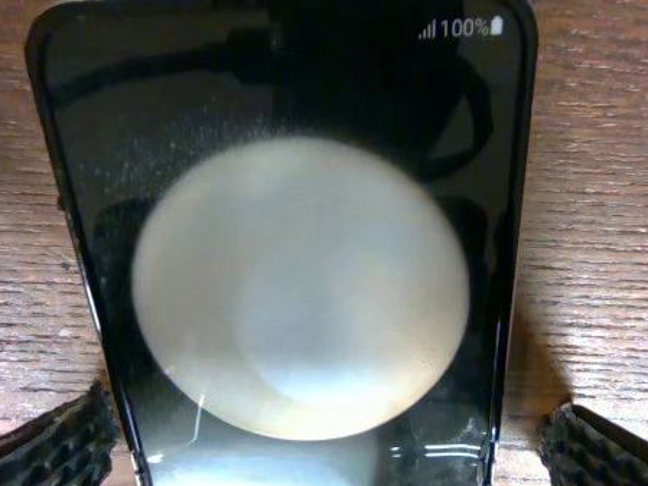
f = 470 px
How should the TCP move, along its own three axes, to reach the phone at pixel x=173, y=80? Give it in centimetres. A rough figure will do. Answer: Left 2 centimetres, up 7 centimetres and forward 1 centimetre.
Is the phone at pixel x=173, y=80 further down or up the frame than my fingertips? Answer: The phone at pixel x=173, y=80 is further up in the frame.
